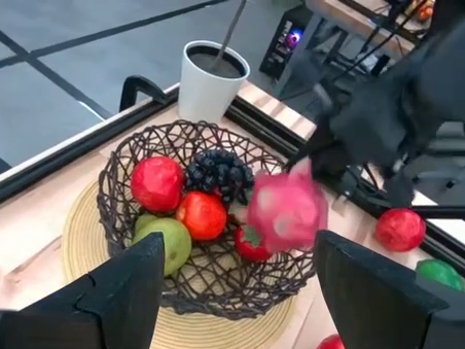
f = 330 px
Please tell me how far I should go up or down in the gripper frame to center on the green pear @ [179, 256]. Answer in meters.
0.176 meters down
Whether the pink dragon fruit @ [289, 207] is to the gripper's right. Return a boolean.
True
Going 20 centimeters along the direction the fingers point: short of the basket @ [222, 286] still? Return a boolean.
True
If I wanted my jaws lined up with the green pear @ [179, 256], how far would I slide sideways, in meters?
0.050 meters to the left
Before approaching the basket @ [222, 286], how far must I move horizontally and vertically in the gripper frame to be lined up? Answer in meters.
0.009 meters to the right and 0.244 meters down
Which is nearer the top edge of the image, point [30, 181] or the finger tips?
Point [30, 181]
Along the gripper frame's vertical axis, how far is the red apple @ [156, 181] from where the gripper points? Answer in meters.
0.092 meters down
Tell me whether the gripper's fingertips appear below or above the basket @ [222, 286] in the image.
Above
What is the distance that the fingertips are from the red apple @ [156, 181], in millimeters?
360 millimeters
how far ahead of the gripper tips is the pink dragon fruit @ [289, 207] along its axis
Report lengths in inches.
8.8 inches
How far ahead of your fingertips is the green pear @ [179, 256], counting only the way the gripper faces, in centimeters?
28.2 centimeters
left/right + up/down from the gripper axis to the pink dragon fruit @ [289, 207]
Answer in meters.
0.073 meters to the right and 0.082 meters down
